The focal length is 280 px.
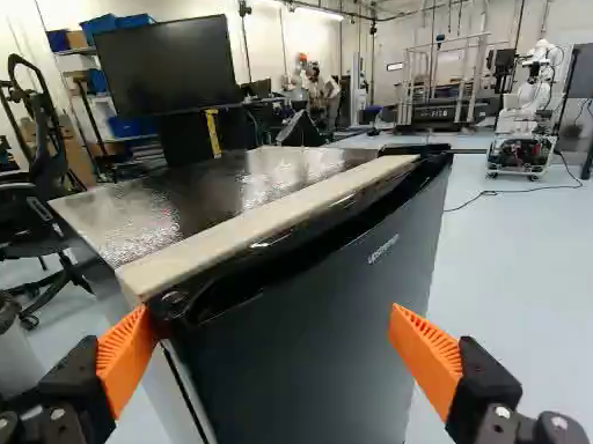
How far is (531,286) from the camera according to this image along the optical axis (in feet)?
4.381

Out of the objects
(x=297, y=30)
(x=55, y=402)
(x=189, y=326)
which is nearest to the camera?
(x=55, y=402)

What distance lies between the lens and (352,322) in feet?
0.959

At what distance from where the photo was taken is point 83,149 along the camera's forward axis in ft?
13.949

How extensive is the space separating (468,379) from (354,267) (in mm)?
159

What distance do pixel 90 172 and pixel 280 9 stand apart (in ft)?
18.624

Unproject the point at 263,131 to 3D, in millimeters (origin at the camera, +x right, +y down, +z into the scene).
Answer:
(-663, -1790, 5694)

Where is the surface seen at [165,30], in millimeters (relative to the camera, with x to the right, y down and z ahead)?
(-1423, -2061, 3099)

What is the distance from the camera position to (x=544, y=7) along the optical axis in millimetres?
6003

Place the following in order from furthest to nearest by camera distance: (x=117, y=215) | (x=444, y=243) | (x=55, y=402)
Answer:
(x=444, y=243) > (x=117, y=215) > (x=55, y=402)

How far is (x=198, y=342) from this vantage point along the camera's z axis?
0.156 metres

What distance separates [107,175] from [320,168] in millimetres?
5206

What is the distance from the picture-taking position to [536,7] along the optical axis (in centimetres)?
609.7

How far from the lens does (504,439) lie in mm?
90

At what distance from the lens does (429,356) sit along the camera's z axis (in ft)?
0.435

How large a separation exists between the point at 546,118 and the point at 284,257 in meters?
3.503

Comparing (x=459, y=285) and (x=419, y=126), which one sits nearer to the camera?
(x=459, y=285)

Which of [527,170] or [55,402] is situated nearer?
[55,402]

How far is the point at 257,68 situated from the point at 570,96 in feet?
19.152

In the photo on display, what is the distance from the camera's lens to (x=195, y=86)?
3599 mm

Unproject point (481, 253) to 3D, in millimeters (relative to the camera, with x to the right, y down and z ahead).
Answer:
(1074, 192, 1638)

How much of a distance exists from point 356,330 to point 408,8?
934.3cm

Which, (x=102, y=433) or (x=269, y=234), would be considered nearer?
(x=102, y=433)
